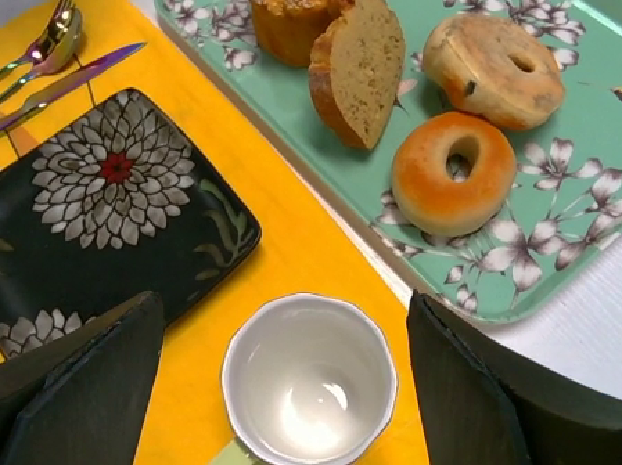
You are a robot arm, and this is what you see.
### How far apart are the spot at pixel (337,78) and the spot at pixel (459,397) in real space, point to point? Round it.
The distance is about 12 in.

### The spot at pixel (565,205) is how far from the camera? Round it.
The depth is 16 in.

### What's the range from the camera to the spot at pixel (459,378)? Round it.
Maybe 4 in.

### Along the optical axis, what's the offset from the spot at pixel (459,397) to the spot at pixel (4,244)? Round it.
It's 12 in deeper.

